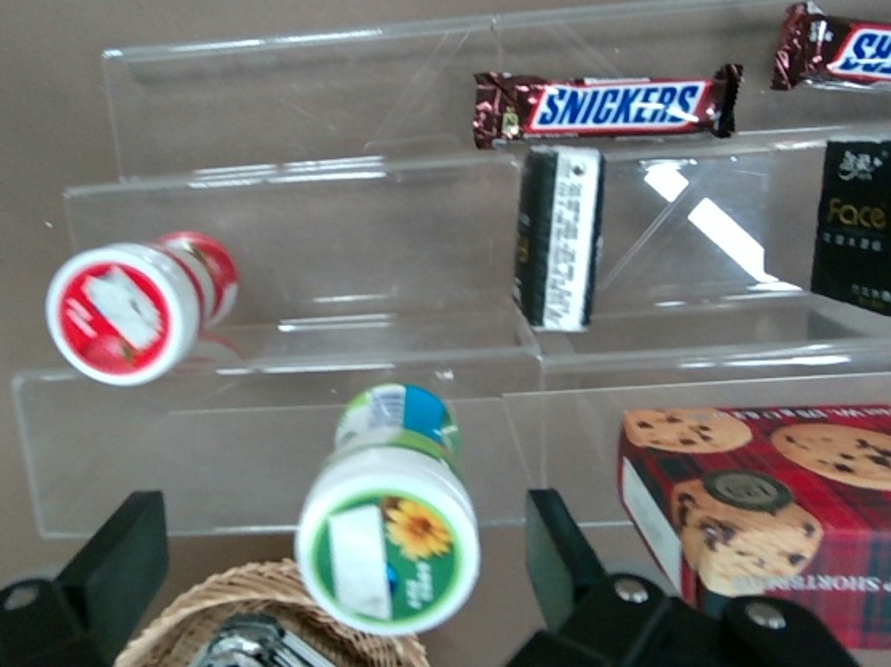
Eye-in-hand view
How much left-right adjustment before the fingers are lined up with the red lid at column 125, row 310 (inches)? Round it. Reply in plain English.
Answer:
Seen from the wrist camera, the red lid at column 125, row 310 is offset from the fingertips by 4 in left.
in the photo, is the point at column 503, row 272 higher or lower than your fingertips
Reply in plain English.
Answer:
In the photo, the point at column 503, row 272 appears higher than the fingertips.
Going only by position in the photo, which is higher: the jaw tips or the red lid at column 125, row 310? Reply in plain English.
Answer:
In the photo, the red lid at column 125, row 310 appears higher than the jaw tips.
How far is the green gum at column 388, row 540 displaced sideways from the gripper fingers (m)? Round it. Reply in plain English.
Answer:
Taken left-right from the claw, the green gum at column 388, row 540 is located 0.01 m right.
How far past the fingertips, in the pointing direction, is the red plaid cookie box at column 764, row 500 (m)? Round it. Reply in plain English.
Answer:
In the pointing direction, the distance still to close between the jaws and the red plaid cookie box at column 764, row 500 is 0.03 m.
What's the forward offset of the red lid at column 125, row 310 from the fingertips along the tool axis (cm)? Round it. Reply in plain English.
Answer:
Looking down the gripper's axis, the fingertips are behind the red lid at column 125, row 310 by 9 cm.
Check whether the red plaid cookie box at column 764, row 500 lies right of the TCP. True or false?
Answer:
True.
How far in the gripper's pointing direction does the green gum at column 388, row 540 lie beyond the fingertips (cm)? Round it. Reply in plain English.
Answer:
Only counting the approach direction, the green gum at column 388, row 540 is forward of the fingertip plane by 2 cm.
